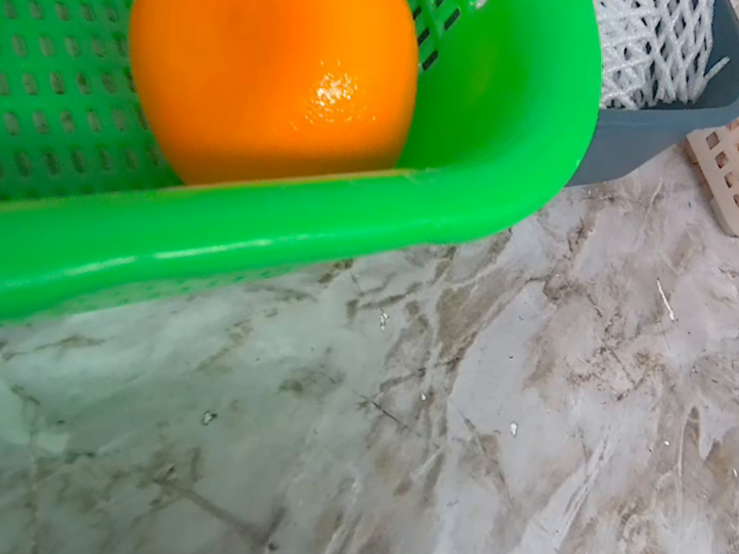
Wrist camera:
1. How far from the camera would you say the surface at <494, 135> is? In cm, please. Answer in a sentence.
The surface at <494, 135> lies at roughly 13.6 centimetres from the camera.
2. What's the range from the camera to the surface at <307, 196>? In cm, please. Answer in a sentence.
The surface at <307, 196> lies at roughly 10.3 centimetres from the camera.
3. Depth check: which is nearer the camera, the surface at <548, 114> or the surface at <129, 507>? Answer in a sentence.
Comparing how far the surface at <548, 114> and the surface at <129, 507> are from the camera, the nearer is the surface at <548, 114>.
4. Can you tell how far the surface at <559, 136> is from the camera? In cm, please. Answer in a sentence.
The estimated depth of the surface at <559, 136> from the camera is 13.2 centimetres.
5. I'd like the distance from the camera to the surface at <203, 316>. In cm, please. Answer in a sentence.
From where the picture was taken, the surface at <203, 316> is about 18.8 centimetres away.
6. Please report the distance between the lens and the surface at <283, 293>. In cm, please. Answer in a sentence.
The depth of the surface at <283, 293> is 20.1 centimetres.
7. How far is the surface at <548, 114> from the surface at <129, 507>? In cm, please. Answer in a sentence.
The surface at <548, 114> and the surface at <129, 507> sit about 13.3 centimetres from each other.
